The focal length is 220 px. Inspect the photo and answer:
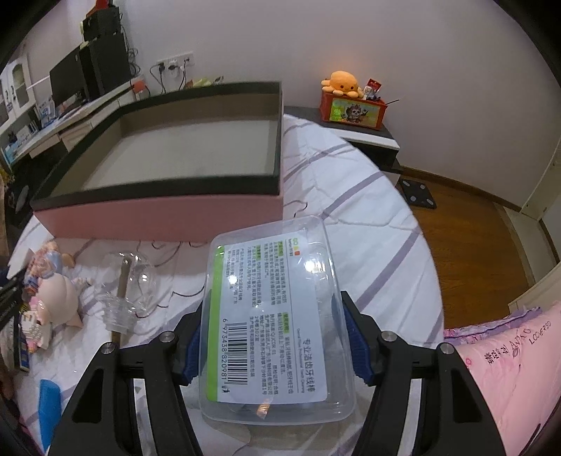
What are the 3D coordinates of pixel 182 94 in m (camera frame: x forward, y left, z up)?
(0.250, 0.141, 0.222)

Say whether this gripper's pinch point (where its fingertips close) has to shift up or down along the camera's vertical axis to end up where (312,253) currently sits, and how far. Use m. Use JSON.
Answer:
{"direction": "up", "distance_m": 0.031}

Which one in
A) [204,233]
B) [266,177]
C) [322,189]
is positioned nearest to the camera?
[266,177]

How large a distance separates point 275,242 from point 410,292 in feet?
0.349

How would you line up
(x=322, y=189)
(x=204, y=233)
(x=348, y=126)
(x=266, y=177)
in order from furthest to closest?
(x=348, y=126), (x=322, y=189), (x=204, y=233), (x=266, y=177)

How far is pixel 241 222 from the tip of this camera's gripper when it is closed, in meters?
0.053

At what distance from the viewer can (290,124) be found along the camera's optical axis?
268mm

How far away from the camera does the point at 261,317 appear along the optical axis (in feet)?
0.264

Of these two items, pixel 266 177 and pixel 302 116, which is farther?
pixel 302 116

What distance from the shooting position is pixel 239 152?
221 millimetres

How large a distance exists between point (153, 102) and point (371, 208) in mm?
346

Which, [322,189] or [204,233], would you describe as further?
[322,189]

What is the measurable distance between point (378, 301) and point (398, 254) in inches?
1.79

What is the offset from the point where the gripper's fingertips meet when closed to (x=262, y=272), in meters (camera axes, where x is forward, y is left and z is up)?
(-0.038, 0.007, 0.023)

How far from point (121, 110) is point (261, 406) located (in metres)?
0.425

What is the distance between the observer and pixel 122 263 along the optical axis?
0.457ft

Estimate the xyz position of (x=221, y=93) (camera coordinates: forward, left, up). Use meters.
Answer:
(0.255, 0.080, 0.214)

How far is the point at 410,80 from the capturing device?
813 mm

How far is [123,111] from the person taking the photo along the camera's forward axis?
0.250 metres

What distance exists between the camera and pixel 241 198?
11.9cm

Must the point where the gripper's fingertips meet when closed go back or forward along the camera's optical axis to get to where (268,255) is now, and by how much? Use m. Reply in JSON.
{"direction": "back", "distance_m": 0.033}

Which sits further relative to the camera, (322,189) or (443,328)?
(322,189)

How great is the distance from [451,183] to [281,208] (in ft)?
6.417

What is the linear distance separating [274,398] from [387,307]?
0.316ft

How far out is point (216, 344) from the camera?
0.251 feet

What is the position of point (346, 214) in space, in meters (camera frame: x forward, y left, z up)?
(0.170, -0.058, 0.021)

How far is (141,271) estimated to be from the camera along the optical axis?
13.9 cm
